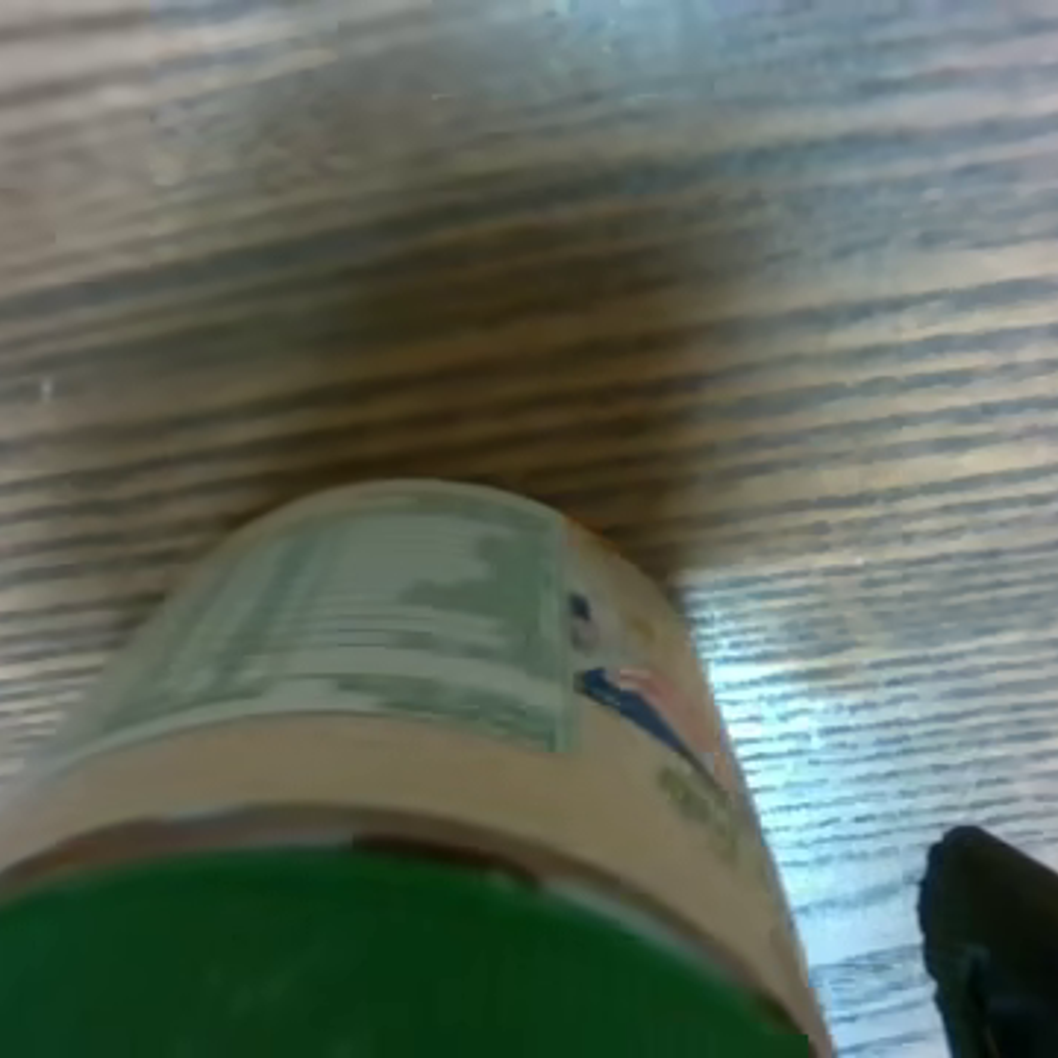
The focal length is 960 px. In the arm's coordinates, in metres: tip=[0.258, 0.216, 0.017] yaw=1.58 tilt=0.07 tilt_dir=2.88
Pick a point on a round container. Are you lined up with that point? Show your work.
Round container: pixel (380, 733)
Spot straight below the gripper: (513, 739)
Gap right in the picture ≈ -0.009 m
Gap up in the picture ≈ 0.032 m
Picture right, in the arm's axes = (cos(yaw), sin(yaw)) = (cos(1.58), sin(1.58)) = (-0.009, 1.000)
Picture up, in the arm's axes = (-sin(yaw), cos(yaw)) = (-1.000, -0.009)
Move = gap right × picture right + gap up × picture up = -0.009 × (-0.009, 1.000) + 0.032 × (-1.000, -0.009) = (-0.032, -0.009) m
Goal = tip + move = (0.258, 0.216) + (-0.032, -0.009) = (0.226, 0.207) m
Length of the move = √((-0.032)² + (-0.009)²) = 0.033 m
Lined up (within 0.02 m)? 0.033 ≥ 0.02, so no
